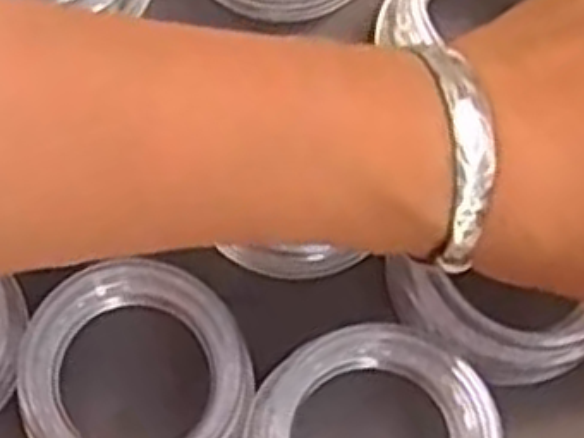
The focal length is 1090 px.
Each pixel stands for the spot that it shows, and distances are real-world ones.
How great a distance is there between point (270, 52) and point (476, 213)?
0.192 ft

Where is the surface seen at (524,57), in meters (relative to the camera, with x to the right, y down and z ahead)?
(0.054, -0.038, 0.267)

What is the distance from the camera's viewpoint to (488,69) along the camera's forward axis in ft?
0.86

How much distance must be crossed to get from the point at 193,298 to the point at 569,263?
102 millimetres

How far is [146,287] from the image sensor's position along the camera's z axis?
0.31 metres

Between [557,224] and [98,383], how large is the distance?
13.9 centimetres

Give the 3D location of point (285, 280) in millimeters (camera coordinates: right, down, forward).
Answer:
(-2, 19, 332)

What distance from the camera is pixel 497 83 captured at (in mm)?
260

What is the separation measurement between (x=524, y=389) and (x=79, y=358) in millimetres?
130

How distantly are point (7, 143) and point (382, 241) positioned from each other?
0.288 feet

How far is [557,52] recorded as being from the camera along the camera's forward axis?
0.27 m

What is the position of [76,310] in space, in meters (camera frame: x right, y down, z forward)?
(-0.061, 0.026, 0.306)

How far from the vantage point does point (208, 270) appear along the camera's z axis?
327 millimetres

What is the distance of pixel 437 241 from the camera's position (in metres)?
0.25

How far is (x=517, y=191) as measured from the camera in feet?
0.82

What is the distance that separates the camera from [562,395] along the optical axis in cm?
33.0

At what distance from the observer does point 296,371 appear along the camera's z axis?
301mm
